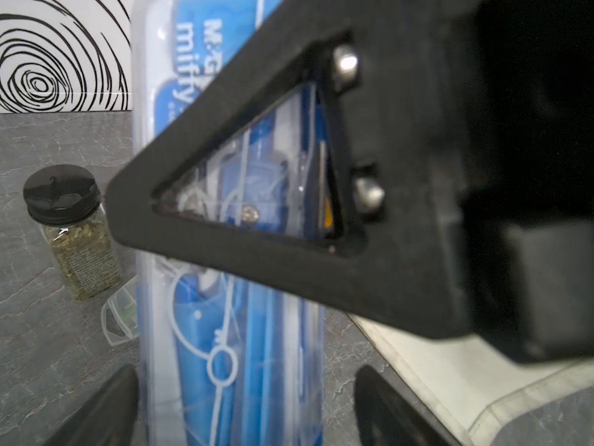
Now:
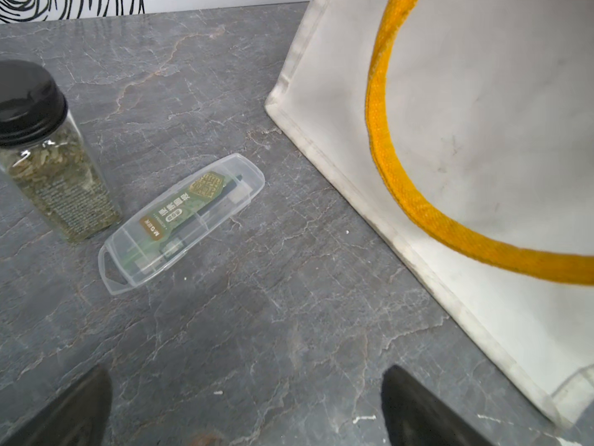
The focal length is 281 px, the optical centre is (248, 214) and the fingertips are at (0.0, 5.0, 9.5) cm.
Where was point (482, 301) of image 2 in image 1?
[413, 351]
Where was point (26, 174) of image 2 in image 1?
[63, 245]
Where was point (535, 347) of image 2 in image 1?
[454, 388]
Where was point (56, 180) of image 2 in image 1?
[82, 249]
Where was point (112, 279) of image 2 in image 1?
[112, 332]
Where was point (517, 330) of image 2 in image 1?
[441, 374]
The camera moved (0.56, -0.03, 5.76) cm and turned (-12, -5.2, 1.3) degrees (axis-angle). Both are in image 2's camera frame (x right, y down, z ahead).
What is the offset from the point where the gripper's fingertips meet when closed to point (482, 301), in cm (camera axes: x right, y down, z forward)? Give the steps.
Same point in image 1: (413, 351)
Lens distortion: small
With the camera's turn undone = (413, 351) rotated by (12, 5.2, -1.3) degrees = (437, 286)
Disparity in x = 437 - 482 = -45 px
Pixels from centre = 437 - 248 = 189 px
Depth = (focal length × move right - pixels from centre × move ahead) / disparity = (281 × 0.56 - 189 × 5.76) / (-45) = (157.36 - 1088.64) / (-45) = -931.28 / (-45) = 20.7 cm
Right of the camera ≈ 17.3 cm
Down from the camera ≈ 6.0 cm
From the fingertips = (right, down, depth) - fingertips = (17.3, 6.0, 20.7) - (0.0, 5.0, 9.5) = (17.3, 1.0, 11.2) cm
Between the fingers? no
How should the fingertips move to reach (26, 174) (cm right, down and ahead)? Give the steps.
Same point in image 1: (63, 245)
Lens distortion: small
With the camera's turn undone = (63, 245) rotated by (12, 5.2, -1.3) degrees = (98, 190)
Disparity in x = 98 - 26 = 72 px
Pixels from centre = 98 - 248 = -150 px
Depth = (focal length × move right - pixels from centre × move ahead) / disparity = (281 × 0.56 - (-150) × 5.76) / 72 = (157.36 - (-864)) / 72 = 1021.36 / 72 = 14.2 cm
Right of the camera = (x - centre x) × depth / focal length = (26 - 248) × 14.2 / 281 = -11.2 cm
Down from the camera = (y - centre y) × depth / focal length = (174 - 214) × 14.2 / 281 = -2.0 cm
From the fingertips = (right, down, depth) - fingertips = (-11.2, -2.0, 14.2) - (0.0, 5.0, 9.5) = (-11.2, -7.0, 4.7) cm
Between the fingers? no
